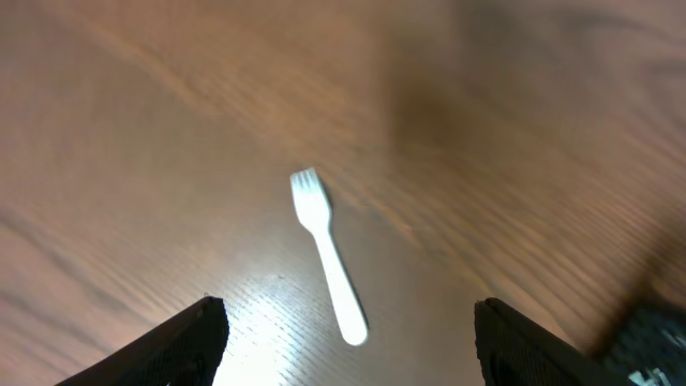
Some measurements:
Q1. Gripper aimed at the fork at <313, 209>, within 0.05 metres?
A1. No.

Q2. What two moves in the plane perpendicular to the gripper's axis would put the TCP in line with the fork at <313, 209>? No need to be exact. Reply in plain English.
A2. The sideways and vertical offset from the gripper's axis to the fork at <313, 209> is 3 centimetres left and 8 centimetres down.

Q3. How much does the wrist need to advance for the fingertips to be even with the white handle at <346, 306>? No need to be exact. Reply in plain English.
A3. Along the tool axis, the white handle at <346, 306> sits beyond the tool tip by 17 centimetres.

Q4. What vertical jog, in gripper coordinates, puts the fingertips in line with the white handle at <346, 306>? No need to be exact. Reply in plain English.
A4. The up/down offset of the white handle at <346, 306> from the tool axis, in the gripper frame, is 16 centimetres down.

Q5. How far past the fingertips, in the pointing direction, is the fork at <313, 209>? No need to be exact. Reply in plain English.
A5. The forward offset of the fork at <313, 209> from the gripper's fingertips along the tool axis is 21 centimetres.

